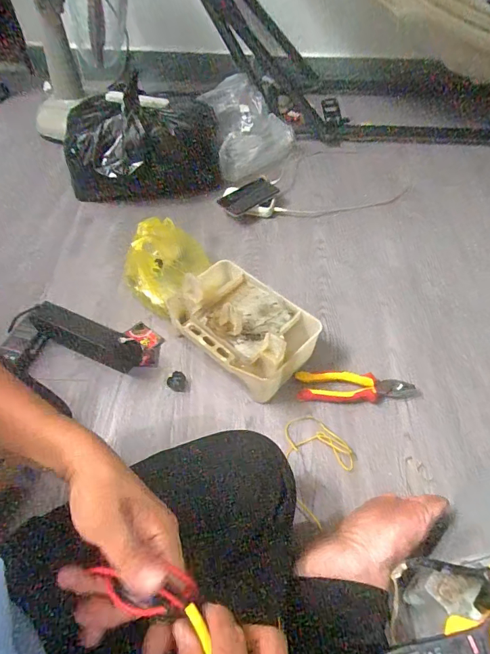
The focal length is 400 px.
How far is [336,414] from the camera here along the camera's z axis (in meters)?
0.67

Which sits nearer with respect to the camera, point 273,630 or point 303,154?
point 273,630

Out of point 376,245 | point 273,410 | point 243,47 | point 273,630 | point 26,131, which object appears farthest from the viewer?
point 243,47

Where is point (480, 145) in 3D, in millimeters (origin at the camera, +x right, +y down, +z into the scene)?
(678, -524, 1142)

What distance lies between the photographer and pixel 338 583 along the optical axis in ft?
1.54

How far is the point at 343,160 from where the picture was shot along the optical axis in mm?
1102

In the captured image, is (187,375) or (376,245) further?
(376,245)

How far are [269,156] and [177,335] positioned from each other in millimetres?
664

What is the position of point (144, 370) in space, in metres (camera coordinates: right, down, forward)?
(-0.181, 0.079, 0.712)

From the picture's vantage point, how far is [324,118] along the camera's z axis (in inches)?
47.62

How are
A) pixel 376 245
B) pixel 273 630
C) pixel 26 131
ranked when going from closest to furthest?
pixel 273 630
pixel 376 245
pixel 26 131

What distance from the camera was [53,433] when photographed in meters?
0.33

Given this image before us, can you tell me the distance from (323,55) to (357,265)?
850mm

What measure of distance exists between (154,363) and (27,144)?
78.7 centimetres

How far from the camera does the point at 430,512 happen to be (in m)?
0.52

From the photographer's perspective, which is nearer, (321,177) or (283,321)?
(283,321)

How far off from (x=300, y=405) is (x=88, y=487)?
0.43 m

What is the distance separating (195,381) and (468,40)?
4.025 feet

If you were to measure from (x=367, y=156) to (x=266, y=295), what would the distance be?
657 millimetres

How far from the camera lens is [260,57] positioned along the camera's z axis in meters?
1.19

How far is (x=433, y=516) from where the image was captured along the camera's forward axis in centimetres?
51.2

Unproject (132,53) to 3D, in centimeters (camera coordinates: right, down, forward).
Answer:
(-40.1, -97.3, 141.0)

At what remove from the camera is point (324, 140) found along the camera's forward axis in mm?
1193
